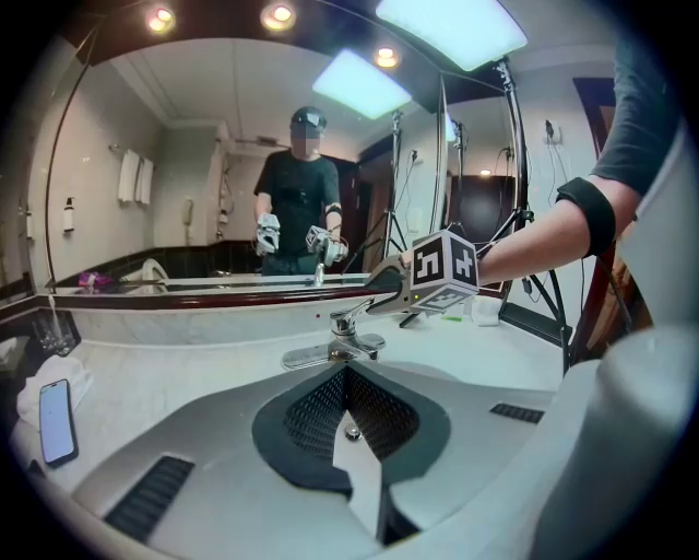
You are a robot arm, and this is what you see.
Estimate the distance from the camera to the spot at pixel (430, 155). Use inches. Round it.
Along the camera's viewing axis, the spot at pixel (430, 155) is 32 in out.
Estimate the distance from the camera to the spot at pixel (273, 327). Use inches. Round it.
Along the camera's viewing axis, the spot at pixel (273, 327) is 15 in out.
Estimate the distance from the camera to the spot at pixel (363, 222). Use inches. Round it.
Along the camera's viewing axis, the spot at pixel (363, 222) is 87 in out.
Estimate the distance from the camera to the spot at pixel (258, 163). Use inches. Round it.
Along the camera's viewing axis, the spot at pixel (258, 163) is 67 in out.
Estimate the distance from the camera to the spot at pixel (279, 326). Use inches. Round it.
Along the camera's viewing axis, the spot at pixel (279, 326) is 15 in out.
